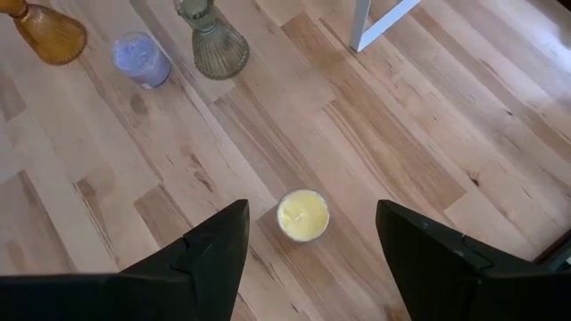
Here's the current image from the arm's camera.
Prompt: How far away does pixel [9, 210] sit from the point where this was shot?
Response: From the look of it, pixel [9, 210] is 33.5 cm from the camera.

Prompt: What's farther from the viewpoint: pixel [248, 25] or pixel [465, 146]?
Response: Between pixel [248, 25] and pixel [465, 146], the greater distance from the camera belongs to pixel [248, 25].

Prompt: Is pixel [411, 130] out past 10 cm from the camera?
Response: yes

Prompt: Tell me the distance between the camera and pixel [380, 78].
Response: From the viewpoint of this photo, pixel [380, 78] is 33.9 cm away.

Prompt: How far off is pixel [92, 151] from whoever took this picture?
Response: The distance from the camera to pixel [92, 151] is 34.5 cm.

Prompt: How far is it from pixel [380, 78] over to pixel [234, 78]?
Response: A string stretched from pixel [380, 78] to pixel [234, 78] would measure 17.5 cm.

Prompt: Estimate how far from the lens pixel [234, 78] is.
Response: The range from the camera to pixel [234, 78] is 35.3 cm.

